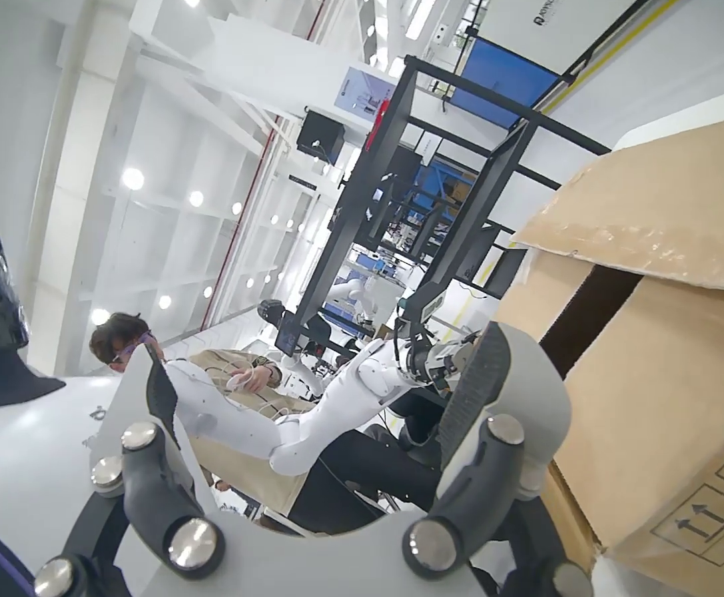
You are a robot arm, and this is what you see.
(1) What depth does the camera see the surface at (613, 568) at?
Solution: roughly 10.9in
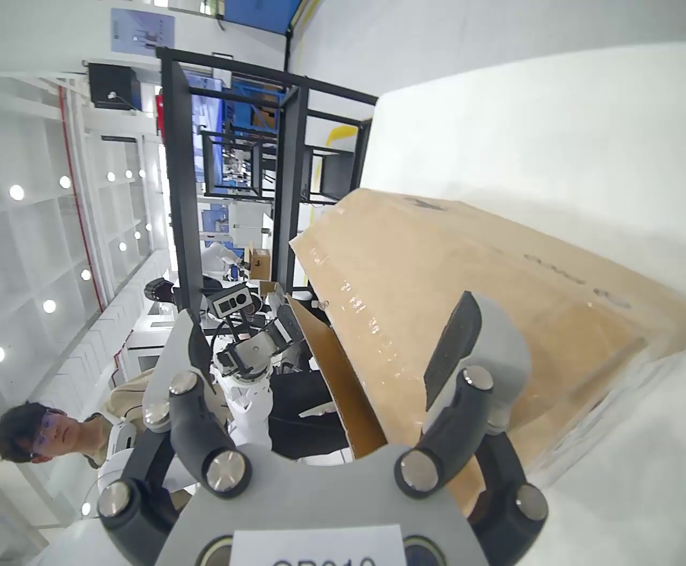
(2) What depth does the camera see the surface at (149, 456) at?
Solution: roughly 2.8in
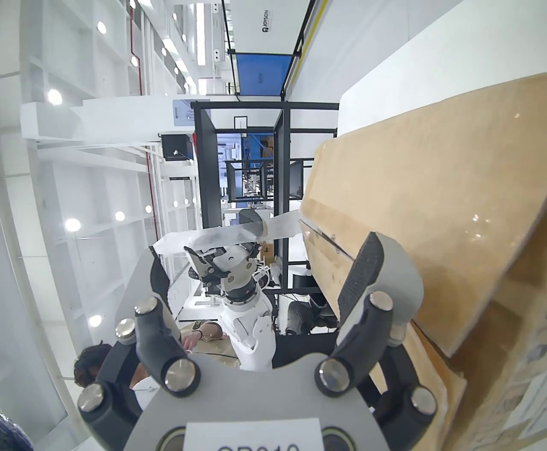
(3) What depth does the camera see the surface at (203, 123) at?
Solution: roughly 30.6in
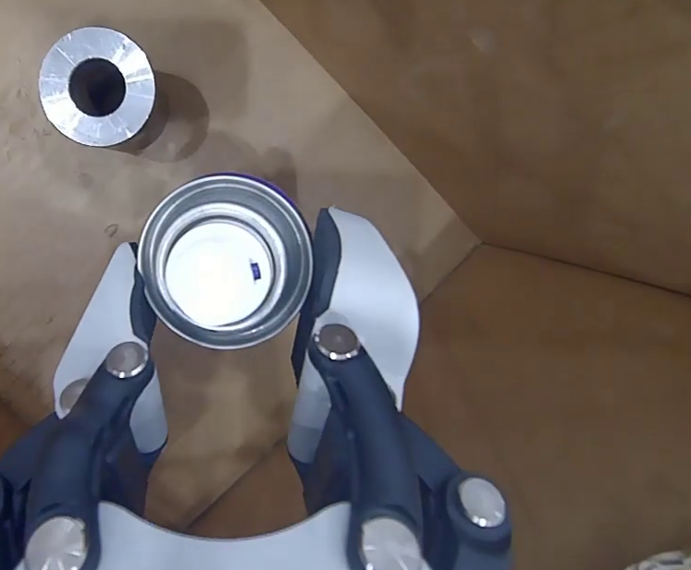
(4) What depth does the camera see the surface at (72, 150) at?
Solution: roughly 7.1in
